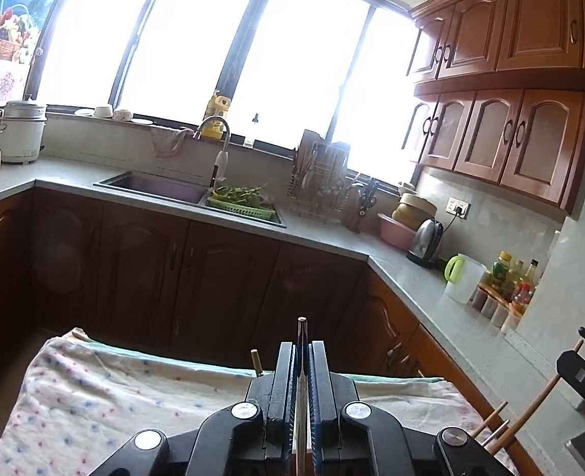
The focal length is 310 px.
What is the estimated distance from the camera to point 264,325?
50.62 inches

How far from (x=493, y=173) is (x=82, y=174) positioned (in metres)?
1.691

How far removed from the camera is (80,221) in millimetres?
1015

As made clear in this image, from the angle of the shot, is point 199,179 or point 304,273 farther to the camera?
point 199,179

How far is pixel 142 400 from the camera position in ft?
1.126

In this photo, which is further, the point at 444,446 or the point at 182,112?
the point at 182,112

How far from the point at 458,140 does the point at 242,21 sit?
4.485 feet

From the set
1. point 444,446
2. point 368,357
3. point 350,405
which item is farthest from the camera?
point 368,357

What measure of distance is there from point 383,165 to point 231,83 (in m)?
1.058

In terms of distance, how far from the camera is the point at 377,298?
1101mm

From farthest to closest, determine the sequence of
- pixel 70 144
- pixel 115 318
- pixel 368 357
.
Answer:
pixel 70 144
pixel 115 318
pixel 368 357

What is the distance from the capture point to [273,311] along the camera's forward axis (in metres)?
1.270

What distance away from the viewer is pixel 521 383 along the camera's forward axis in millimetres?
559

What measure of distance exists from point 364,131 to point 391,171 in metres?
0.309

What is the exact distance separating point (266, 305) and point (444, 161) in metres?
1.028

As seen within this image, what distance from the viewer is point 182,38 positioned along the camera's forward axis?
151.4 centimetres

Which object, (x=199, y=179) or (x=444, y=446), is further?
(x=199, y=179)

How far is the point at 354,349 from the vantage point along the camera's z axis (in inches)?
45.27

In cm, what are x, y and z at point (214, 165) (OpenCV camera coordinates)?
(-40.0, -37.8, 154.9)

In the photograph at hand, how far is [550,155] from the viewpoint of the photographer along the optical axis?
0.738 meters

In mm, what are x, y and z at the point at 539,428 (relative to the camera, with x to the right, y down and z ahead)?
(501, 367, 392)

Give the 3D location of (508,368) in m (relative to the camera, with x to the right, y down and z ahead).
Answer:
(0.567, 0.324, 0.622)

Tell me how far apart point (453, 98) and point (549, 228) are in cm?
76.5
